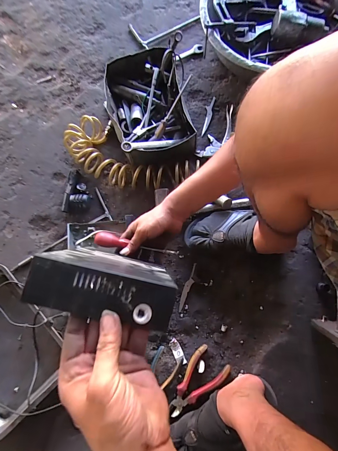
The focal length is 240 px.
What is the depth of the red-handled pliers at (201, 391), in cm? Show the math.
Edge pixels: (206, 345), (171, 417)
Physical span across the line of sight ~ 20.1 cm
Apparent span = sqrt((206 - 171)**2 + (417 - 345)**2) = 80 px
Depth = focal length * physical span / apparent span = 240 * 20.1 / 80 = 60.3 cm
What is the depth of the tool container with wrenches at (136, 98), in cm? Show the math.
Edge pixels: (131, 54), (163, 163)
Physical span across the line of sight ~ 33.6 cm
Apparent span = sqrt((163 - 131)**2 + (163 - 54)**2) = 114 px
Depth = focal length * physical span / apparent span = 240 * 33.6 / 114 = 70.7 cm
